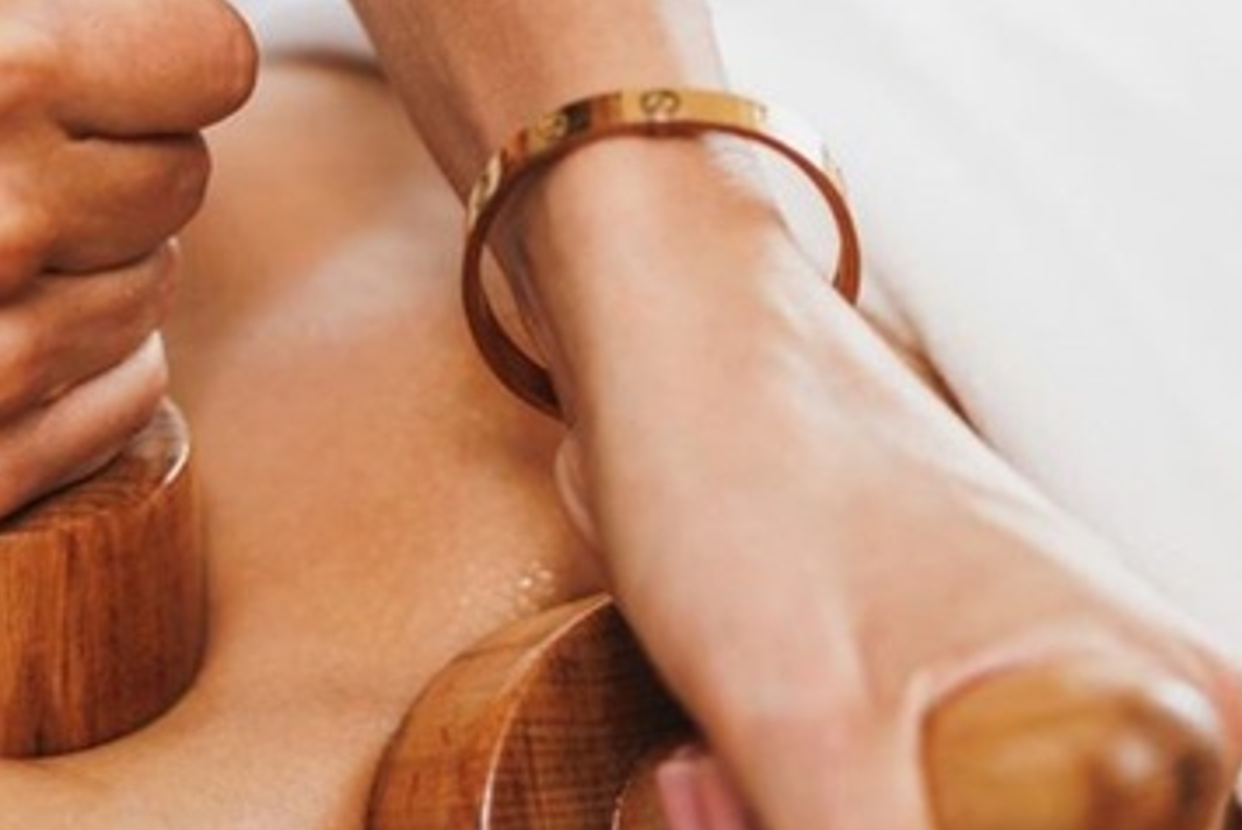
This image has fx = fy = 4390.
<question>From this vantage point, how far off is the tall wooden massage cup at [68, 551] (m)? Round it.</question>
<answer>about 0.70 meters</answer>
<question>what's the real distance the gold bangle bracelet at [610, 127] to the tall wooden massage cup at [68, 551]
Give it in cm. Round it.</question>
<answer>about 11 centimeters</answer>
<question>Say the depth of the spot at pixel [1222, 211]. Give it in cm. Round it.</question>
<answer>about 85 centimeters</answer>
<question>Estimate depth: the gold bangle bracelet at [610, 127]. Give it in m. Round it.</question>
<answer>about 0.68 meters</answer>
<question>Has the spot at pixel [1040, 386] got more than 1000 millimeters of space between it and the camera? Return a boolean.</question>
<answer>false</answer>
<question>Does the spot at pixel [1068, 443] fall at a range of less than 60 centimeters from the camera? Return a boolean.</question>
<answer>false</answer>
